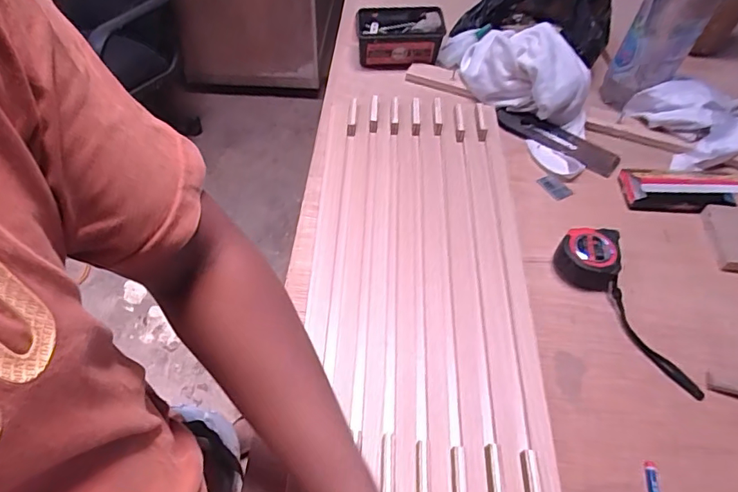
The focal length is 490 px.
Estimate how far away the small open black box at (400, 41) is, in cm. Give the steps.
Endpoints: (356, 33), (445, 33)
Real span ≈ 15.1 cm
Apparent span = 445 - 356 = 89 px
Distance from the camera = focal length · real span / apparent span = 490 · 15.1 / 89 = 83.1 cm
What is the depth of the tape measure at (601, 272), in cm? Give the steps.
Endpoints: (552, 254), (704, 396)
Real span ≈ 23.1 cm
Apparent span = √((704 - 552)² + (396 - 254)²) = 208 px
Distance from the camera = focal length · real span / apparent span = 490 · 23.1 / 208 = 54.4 cm
